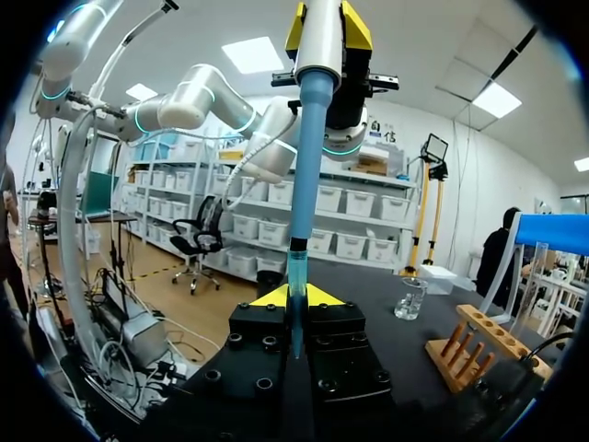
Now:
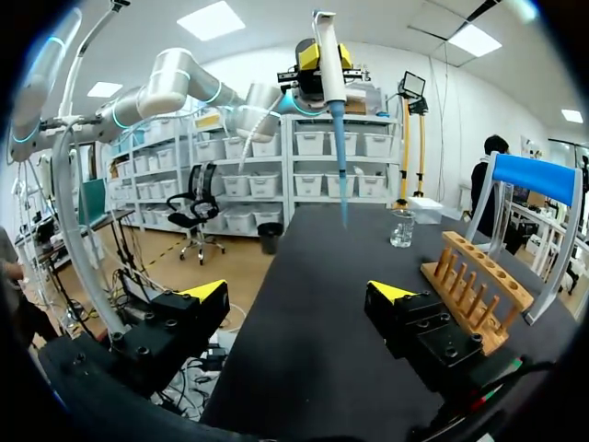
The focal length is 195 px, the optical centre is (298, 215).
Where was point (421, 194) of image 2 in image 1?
[430, 262]
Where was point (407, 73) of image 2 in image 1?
[431, 135]
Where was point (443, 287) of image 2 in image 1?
[449, 370]
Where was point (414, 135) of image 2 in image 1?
[431, 201]
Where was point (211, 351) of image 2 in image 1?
[175, 380]
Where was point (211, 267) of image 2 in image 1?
[200, 299]
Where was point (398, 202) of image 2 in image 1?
[407, 269]
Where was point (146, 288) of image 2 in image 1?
[128, 298]
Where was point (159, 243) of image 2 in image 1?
[156, 260]
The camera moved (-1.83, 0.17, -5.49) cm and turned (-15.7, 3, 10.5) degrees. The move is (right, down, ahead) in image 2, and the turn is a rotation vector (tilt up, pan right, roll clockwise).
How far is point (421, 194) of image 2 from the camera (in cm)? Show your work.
Match in image 1: (430, 262)
Lens distortion: too large to triangulate
Depth by eye ≈ 182.1 cm
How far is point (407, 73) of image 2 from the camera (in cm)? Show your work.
Match in image 1: (431, 135)
Lens distortion: too large to triangulate
Depth by eye ≈ 118.9 cm
